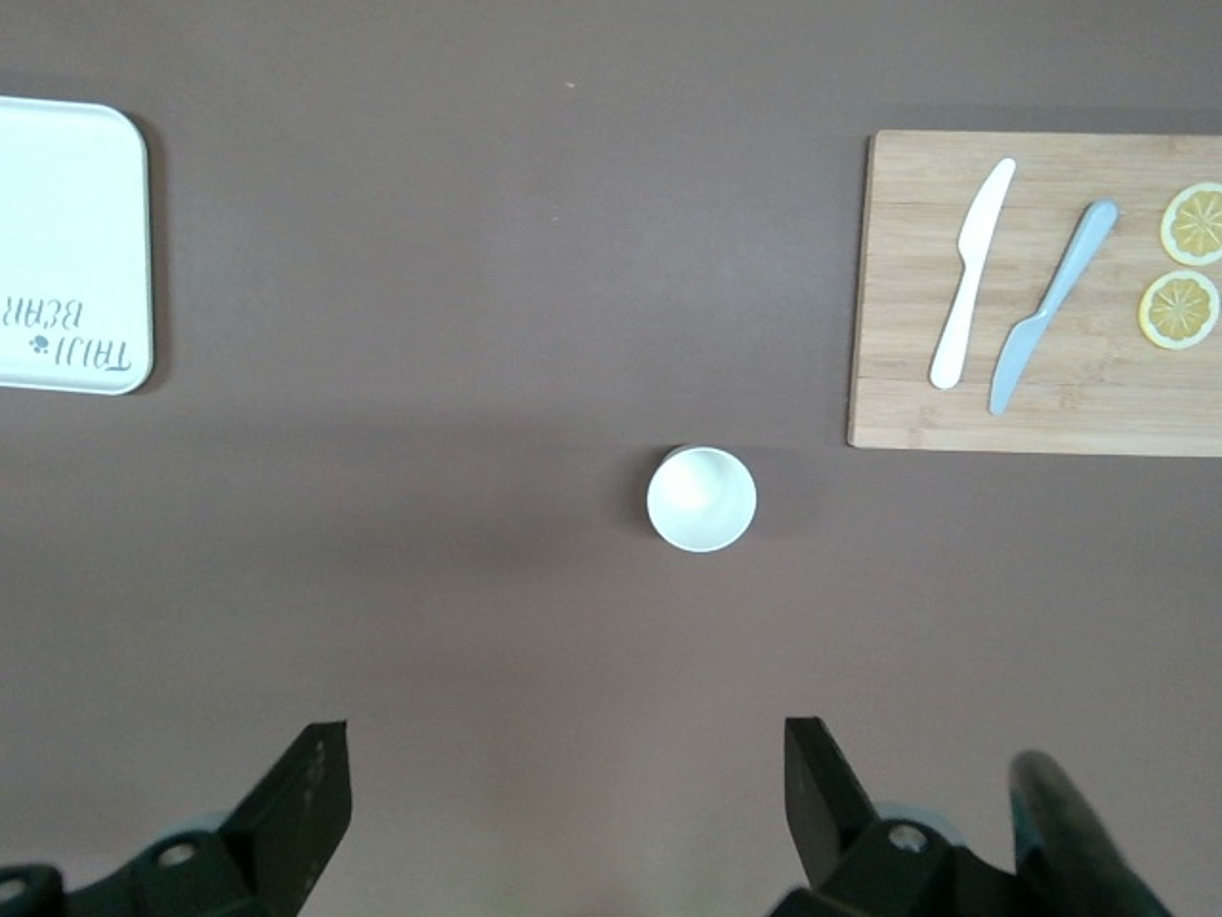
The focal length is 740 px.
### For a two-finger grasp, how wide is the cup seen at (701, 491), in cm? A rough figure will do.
About 8 cm.

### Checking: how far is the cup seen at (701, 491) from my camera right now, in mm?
About 558 mm.

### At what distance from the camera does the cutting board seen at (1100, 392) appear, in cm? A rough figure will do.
About 58 cm.

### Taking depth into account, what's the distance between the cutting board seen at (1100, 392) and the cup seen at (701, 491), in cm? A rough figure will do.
About 33 cm.

